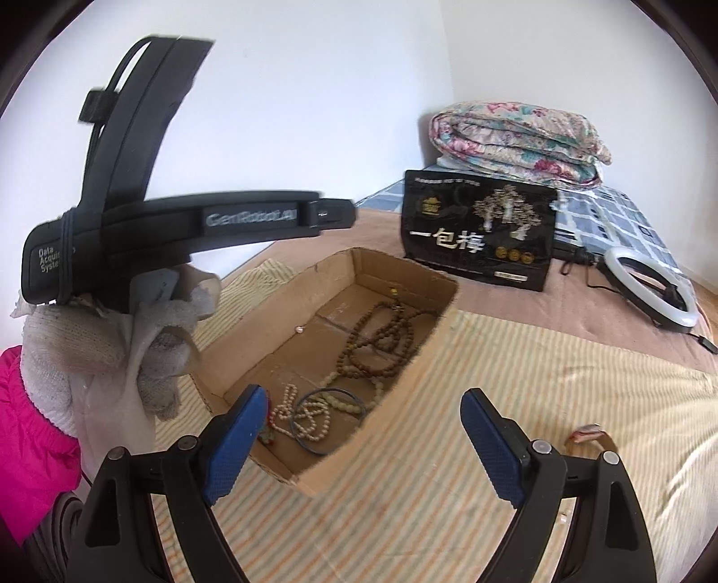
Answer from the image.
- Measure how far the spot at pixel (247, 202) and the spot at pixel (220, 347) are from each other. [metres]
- 0.226 m
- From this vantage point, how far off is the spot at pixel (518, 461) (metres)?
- 0.062 m
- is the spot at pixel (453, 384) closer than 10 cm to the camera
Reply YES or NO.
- NO
